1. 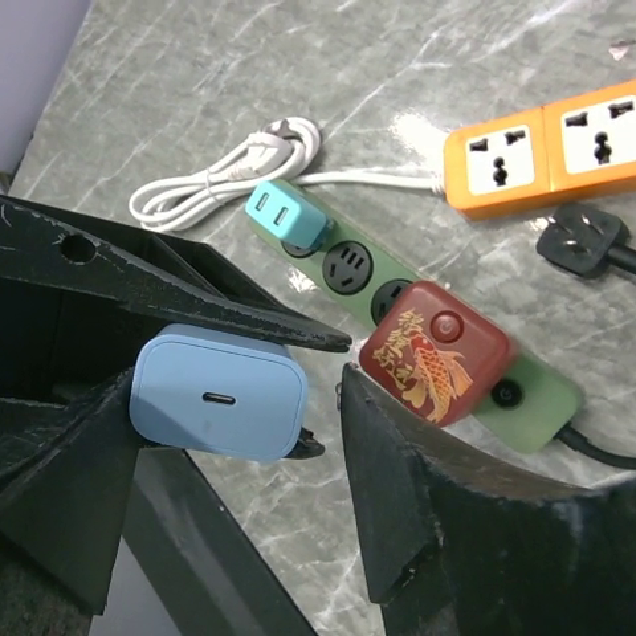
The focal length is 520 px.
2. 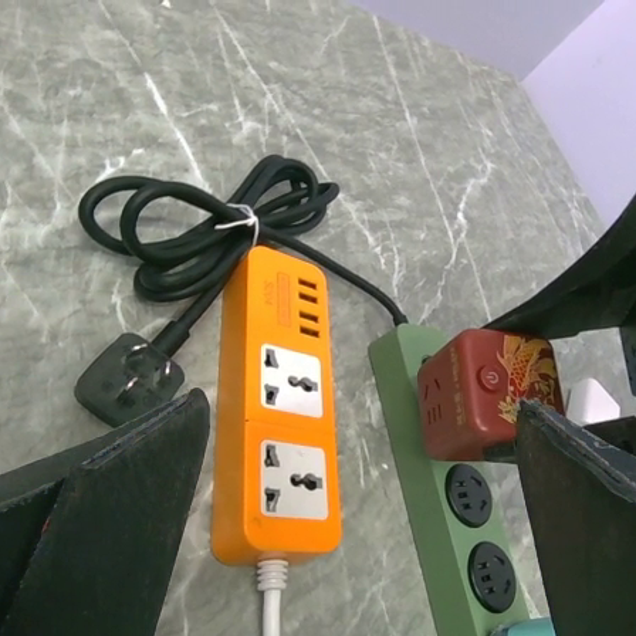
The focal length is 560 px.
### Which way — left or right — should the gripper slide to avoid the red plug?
left

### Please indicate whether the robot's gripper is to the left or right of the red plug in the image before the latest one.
left

